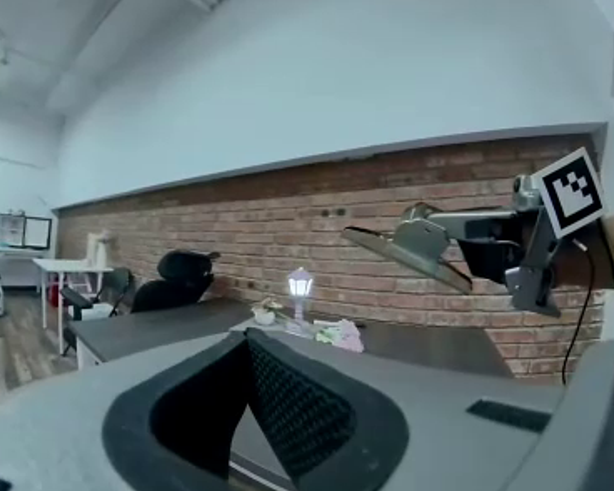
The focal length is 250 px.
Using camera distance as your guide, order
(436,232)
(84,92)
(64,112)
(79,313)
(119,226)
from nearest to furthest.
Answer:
1. (436,232)
2. (79,313)
3. (119,226)
4. (84,92)
5. (64,112)

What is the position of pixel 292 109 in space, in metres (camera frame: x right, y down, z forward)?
(-0.041, -0.598, 1.027)

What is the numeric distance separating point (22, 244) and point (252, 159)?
365.9cm

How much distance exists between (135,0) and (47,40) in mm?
1374

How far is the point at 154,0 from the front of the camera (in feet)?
4.16

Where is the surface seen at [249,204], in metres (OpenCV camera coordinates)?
(-0.294, -0.211, 1.280)

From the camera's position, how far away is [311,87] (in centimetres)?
99.0

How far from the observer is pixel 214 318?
0.94 m

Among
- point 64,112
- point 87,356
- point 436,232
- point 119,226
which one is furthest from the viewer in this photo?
point 64,112

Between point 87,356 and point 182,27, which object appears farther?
point 182,27

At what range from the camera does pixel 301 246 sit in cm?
116.8

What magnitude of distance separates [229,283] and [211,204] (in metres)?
0.47

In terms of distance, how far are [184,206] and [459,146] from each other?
150.1 cm

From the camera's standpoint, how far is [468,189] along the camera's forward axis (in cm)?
91.0

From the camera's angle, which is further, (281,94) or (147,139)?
(147,139)

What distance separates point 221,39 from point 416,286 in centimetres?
171.7

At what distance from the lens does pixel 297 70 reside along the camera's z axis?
101.2 centimetres

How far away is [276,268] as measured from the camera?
3.990 ft

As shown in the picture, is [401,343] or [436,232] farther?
[401,343]

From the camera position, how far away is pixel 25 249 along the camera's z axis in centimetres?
208.4

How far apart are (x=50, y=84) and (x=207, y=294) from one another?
3868 mm

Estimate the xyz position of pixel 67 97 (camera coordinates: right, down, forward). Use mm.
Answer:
(-3341, -2085, 2159)

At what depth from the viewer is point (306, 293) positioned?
2.528 ft
